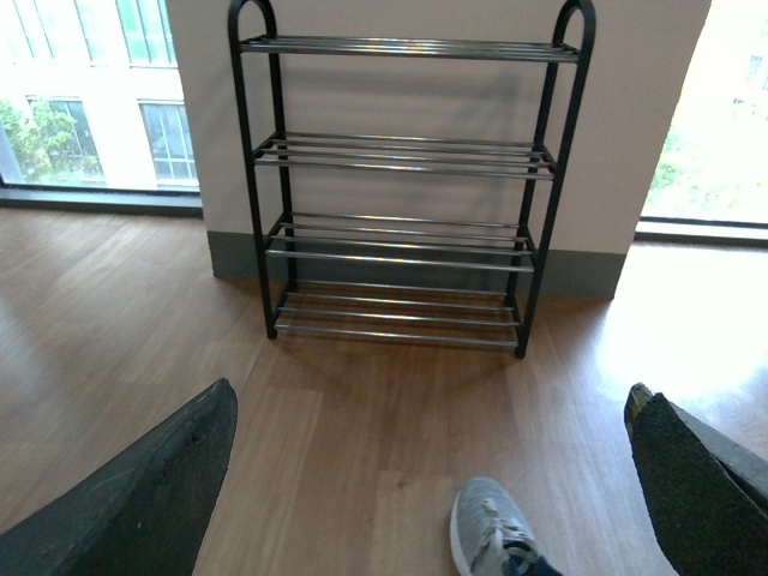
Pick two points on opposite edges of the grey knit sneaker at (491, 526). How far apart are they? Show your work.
Real span ≈ 9.0 cm
Opposite edges: (450, 526), (528, 526)
Span in pixels = 528 - 450 = 78 px
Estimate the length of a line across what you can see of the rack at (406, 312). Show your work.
Real span ≈ 48.3 cm
Opposite edges: (246, 178), (563, 178)
Span in pixels = 563 - 246 = 317 px
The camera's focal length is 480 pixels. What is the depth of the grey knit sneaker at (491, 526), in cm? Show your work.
Depth = focal length * real span / span in pixels = 480 * 9.0 / 78 = 55.4 cm
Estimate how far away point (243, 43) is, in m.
0.63
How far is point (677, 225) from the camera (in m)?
1.43
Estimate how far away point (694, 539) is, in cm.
7.9
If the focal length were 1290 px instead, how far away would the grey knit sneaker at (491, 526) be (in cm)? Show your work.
Depth = focal length * real span / span in pixels = 1290 * 9.0 / 78 = 148.8 cm
